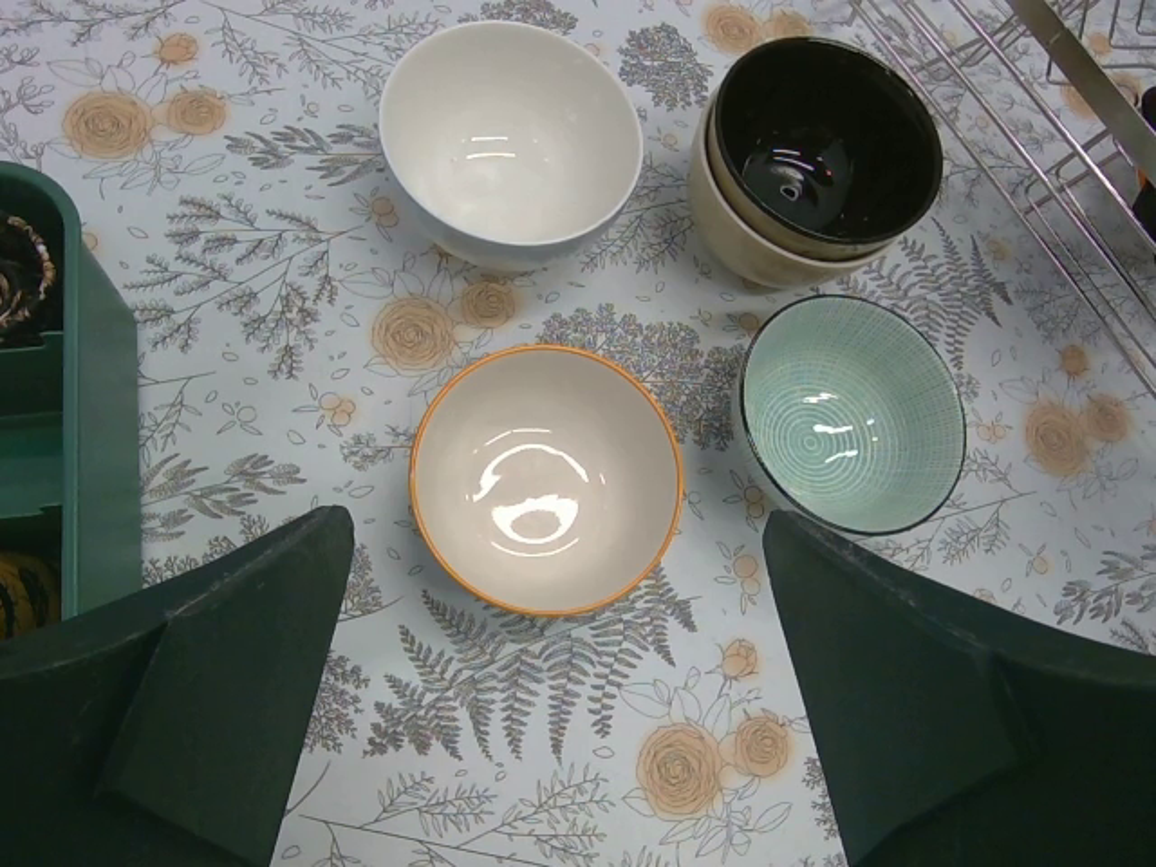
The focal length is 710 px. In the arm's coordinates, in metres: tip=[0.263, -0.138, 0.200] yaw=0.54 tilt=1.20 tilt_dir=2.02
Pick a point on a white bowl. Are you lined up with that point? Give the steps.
White bowl: pixel (512, 136)
Going straight down, the gripper lands at: (483, 591)
Offset right in the picture ≈ 0.006 m
Offset up in the picture ≈ 0.224 m
Picture right, in the arm's axes = (cos(yaw), sin(yaw)) = (cos(0.54), sin(0.54)) = (0.858, 0.514)
Picture up, in the arm's axes = (-sin(yaw), cos(yaw)) = (-0.514, 0.858)
Move = offset right × picture right + offset up × picture up = 0.006 × (0.858, 0.514) + 0.224 × (-0.514, 0.858) = (-0.110, 0.195) m
Goal = tip + move = (0.263, -0.138) + (-0.110, 0.195) = (0.153, 0.057) m
Distance to move = √((-0.110)² + 0.195²) = 0.224 m
Lined up (within 0.02 m)? 0.224 ≥ 0.02, so no
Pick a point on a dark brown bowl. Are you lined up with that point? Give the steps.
Dark brown bowl: pixel (828, 149)
Going straight down, the gripper lands at: (483, 591)
Offset right in the picture ≈ 0.167 m
Offset up in the picture ≈ 0.229 m
Picture right, in the arm's axes = (cos(yaw), sin(yaw)) = (cos(0.54), sin(0.54)) = (0.858, 0.514)
Picture up, in the arm's axes = (-sin(yaw), cos(yaw)) = (-0.514, 0.858)
Move = offset right × picture right + offset up × picture up = 0.167 × (0.858, 0.514) + 0.229 × (-0.514, 0.858) = (0.026, 0.282) m
Goal = tip + move = (0.263, -0.138) + (0.026, 0.282) = (0.289, 0.144) m
Distance to move = √(0.026² + 0.282²) = 0.283 m
Lined up (within 0.02 m)? 0.283 ≥ 0.02, so no
